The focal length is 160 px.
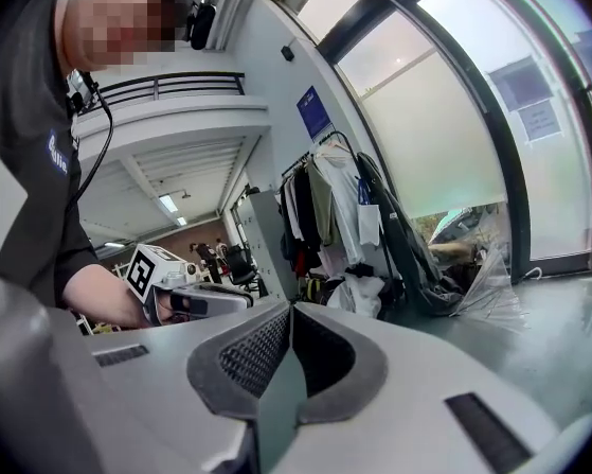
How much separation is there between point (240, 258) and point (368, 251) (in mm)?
2987

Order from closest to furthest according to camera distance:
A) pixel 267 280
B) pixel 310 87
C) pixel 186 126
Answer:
pixel 310 87 < pixel 186 126 < pixel 267 280

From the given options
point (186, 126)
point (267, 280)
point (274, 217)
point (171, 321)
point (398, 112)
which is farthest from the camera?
point (267, 280)

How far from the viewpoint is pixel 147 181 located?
6.952 ft

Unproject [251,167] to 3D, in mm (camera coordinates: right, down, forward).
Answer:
(-852, -1340, 2838)

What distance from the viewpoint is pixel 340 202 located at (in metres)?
1.026

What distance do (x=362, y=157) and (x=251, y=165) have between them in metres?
2.406

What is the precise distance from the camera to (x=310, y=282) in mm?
1497

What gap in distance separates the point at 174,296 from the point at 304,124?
1.826 metres

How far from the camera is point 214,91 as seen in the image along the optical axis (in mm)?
1728

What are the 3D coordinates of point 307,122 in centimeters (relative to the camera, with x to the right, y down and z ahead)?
(12.8, -117.0, 141.5)

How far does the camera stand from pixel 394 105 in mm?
1018

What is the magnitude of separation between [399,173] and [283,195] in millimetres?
1112

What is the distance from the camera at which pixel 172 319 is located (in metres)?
0.179

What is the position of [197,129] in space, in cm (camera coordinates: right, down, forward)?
(-114.0, -123.2, 144.1)

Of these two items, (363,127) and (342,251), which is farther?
(342,251)

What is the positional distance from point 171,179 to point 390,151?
3734 millimetres

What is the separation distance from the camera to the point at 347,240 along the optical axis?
1031mm

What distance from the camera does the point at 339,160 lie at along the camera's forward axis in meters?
1.088

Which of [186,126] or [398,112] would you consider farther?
[186,126]

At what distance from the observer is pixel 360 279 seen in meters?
1.327

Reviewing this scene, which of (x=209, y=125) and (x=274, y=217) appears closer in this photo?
(x=209, y=125)

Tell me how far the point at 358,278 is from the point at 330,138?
119.9cm
